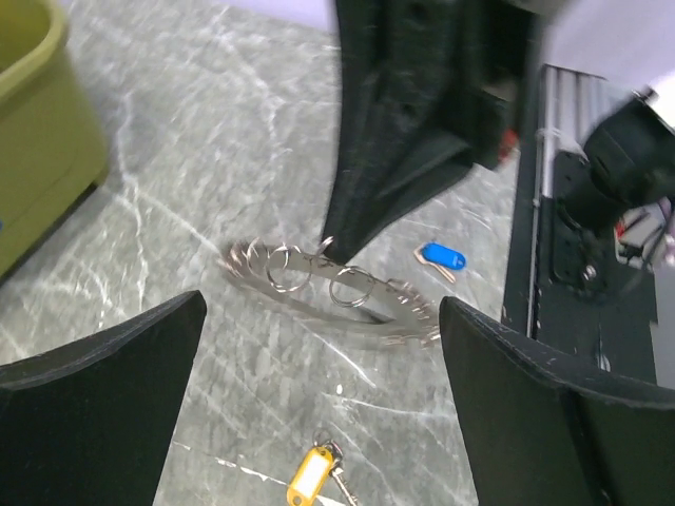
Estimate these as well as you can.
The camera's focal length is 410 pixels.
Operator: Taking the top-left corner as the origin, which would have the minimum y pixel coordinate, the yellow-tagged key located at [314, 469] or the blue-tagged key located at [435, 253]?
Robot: the blue-tagged key
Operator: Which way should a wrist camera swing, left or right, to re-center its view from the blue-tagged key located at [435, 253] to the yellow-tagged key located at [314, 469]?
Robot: left
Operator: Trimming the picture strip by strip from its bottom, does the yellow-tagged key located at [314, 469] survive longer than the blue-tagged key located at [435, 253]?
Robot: no
